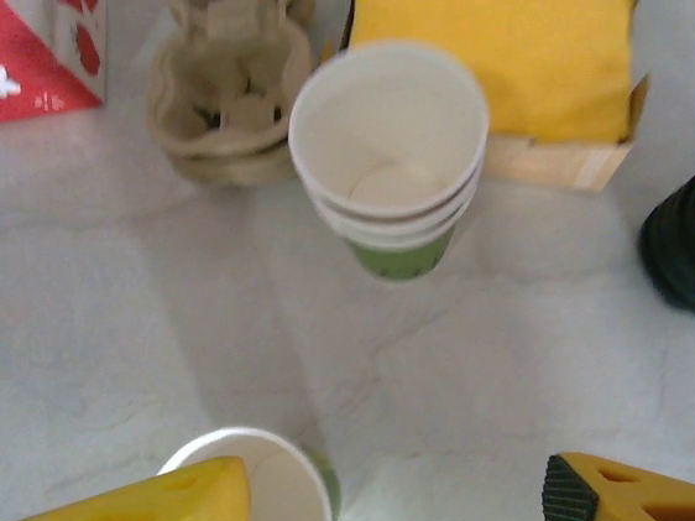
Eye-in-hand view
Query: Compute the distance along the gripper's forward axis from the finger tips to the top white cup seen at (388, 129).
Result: 19 cm
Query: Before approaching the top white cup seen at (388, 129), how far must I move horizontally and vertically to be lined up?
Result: left by 0 cm, up by 4 cm
